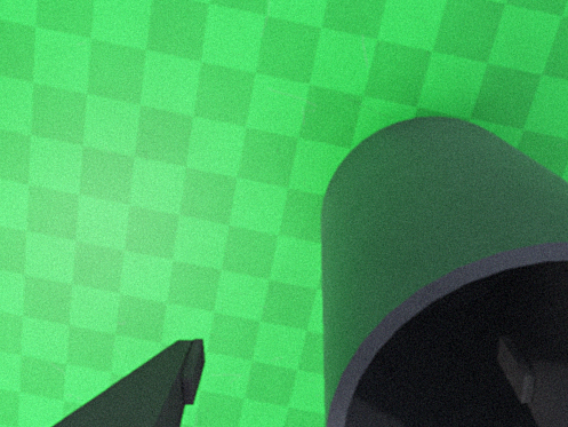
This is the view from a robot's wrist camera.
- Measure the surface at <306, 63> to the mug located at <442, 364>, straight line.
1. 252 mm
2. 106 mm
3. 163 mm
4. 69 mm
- 2
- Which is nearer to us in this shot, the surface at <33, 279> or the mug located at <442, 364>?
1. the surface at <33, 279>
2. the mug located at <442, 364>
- 2
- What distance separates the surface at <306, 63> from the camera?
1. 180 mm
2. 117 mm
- 1
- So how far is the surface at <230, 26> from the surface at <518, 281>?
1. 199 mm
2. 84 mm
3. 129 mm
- 3
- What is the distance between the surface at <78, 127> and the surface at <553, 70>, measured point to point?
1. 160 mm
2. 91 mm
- 1
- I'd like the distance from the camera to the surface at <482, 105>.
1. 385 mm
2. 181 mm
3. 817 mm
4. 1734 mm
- 2
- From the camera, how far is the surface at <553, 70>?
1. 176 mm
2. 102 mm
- 1
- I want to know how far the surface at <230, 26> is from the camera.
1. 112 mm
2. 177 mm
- 2
